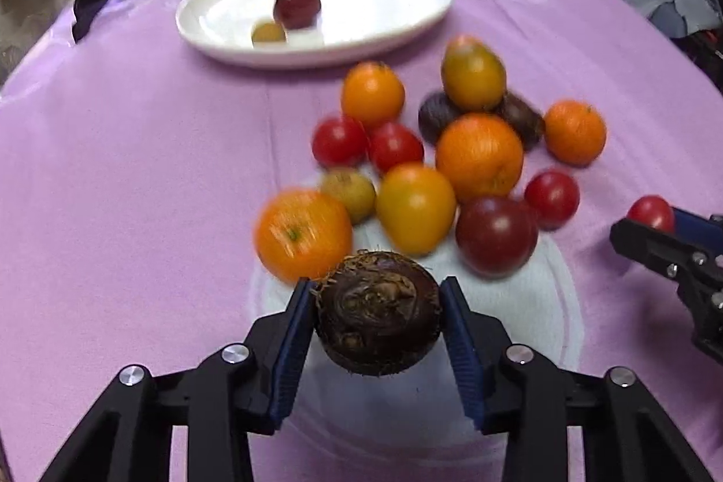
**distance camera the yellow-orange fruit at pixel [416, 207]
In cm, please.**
~15.2 centimeters

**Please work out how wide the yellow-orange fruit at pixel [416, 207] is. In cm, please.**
~3.6 centimeters

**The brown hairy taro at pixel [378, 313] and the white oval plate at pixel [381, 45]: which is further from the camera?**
the white oval plate

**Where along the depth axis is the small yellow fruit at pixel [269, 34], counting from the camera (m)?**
~0.249 meters

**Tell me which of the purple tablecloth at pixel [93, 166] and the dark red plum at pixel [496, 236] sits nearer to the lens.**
the dark red plum

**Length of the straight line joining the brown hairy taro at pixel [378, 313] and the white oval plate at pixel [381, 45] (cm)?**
~18.9 centimeters

